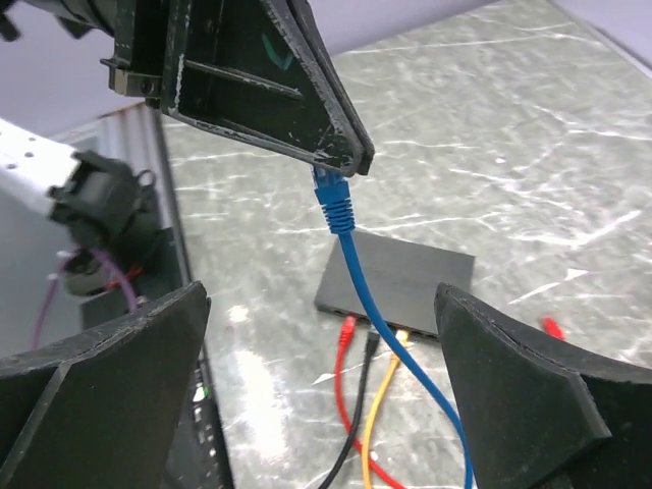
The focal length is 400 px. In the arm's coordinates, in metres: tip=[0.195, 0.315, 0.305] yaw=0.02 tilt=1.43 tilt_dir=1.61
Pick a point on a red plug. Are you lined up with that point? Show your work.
Red plug: pixel (553, 325)
Going straight down, the gripper lands at: (366, 414)
Gap right in the picture ~ 0.196 m
Gap up in the picture ~ 0.082 m
Picture right, in the arm's axes = (cos(yaw), sin(yaw)) = (cos(0.02), sin(0.02)) = (1.000, 0.020)
Picture up, in the arm's axes = (-sin(yaw), cos(yaw)) = (-0.020, 1.000)
Move = gap right * picture right + gap up * picture up = 0.196 * (1.000, 0.020) + 0.082 * (-0.020, 1.000) = (0.194, 0.086) m
Goal = tip + move = (0.195, 0.315) + (0.194, 0.086) = (0.389, 0.401) m
Length of the move = sqrt(0.194**2 + 0.086**2) = 0.212 m
Lined up (within 0.02 m)? 0.212 >= 0.02, so no
